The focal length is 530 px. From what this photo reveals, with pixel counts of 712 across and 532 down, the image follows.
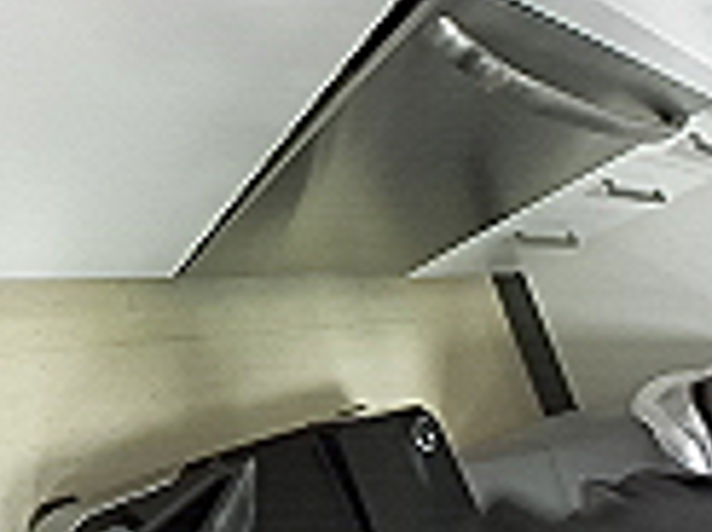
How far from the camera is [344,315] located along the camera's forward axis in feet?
4.340

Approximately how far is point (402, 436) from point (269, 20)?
702 millimetres

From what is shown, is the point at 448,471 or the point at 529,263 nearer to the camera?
the point at 448,471

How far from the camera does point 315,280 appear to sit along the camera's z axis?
4.310ft

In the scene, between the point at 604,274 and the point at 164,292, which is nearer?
the point at 164,292

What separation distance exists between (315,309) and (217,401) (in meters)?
0.344

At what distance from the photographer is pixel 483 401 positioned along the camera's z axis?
149.2 centimetres

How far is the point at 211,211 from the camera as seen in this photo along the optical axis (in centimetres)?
79.8

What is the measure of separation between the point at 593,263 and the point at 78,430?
52.23 inches

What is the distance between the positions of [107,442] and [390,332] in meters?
0.737

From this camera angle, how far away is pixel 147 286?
1.048 m

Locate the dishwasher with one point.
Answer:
(425, 153)

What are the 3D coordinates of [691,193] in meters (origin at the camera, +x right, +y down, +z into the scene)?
(0.808, -0.175, 1.312)

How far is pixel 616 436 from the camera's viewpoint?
0.931m

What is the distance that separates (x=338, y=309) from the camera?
51.96 inches

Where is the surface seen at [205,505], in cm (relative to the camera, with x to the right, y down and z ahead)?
(-3.9, 6.1, 13.2)

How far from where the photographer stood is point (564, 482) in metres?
1.024

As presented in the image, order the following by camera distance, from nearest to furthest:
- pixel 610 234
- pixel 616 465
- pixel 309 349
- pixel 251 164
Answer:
pixel 251 164
pixel 616 465
pixel 309 349
pixel 610 234
